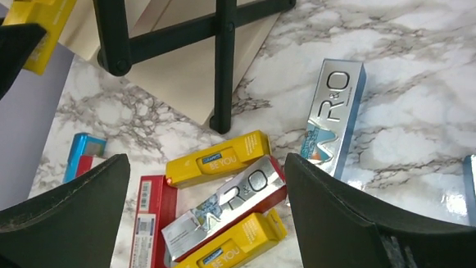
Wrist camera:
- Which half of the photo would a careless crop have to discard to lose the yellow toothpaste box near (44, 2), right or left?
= left
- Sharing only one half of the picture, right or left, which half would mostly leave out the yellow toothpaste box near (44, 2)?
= right
